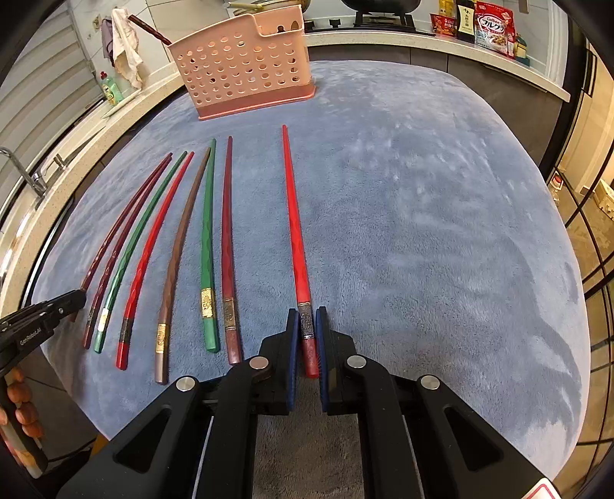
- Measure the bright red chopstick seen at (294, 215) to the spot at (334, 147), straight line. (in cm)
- 8.7 cm
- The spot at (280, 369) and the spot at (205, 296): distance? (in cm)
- 8.3 cm
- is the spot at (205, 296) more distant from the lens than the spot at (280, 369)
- yes
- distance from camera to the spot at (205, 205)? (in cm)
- 18.0 cm
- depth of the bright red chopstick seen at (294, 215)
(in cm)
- 16.1 cm
